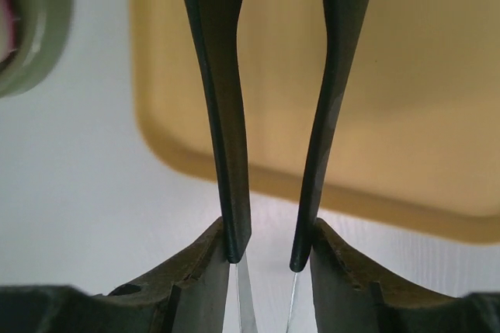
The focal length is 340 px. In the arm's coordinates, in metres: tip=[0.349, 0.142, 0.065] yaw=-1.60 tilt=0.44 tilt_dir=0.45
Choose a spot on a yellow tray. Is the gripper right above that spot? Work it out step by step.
Yellow tray: at (464, 151)
Going straight down, the gripper lands at: (289, 174)
Gap right in the image ≈ 0.087 m
Gap up in the image ≈ 0.023 m
Image right, in the arm's axes = (cos(yaw), sin(yaw)) = (cos(-1.60), sin(-1.60)) = (-0.029, -1.000)
Image up, in the arm's axes = (-sin(yaw), cos(yaw)) = (1.000, -0.029)
Move = gap right × image right + gap up × image up = 0.087 × (-0.029, -1.000) + 0.023 × (1.000, -0.029) = (0.020, -0.088) m
Goal = tip + move = (0.349, 0.142) + (0.020, -0.088) = (0.369, 0.054) m
Distance to move = √(0.020² + (-0.088)²) = 0.090 m
Lined up (within 0.02 m)? 0.090 ≥ 0.02, so no
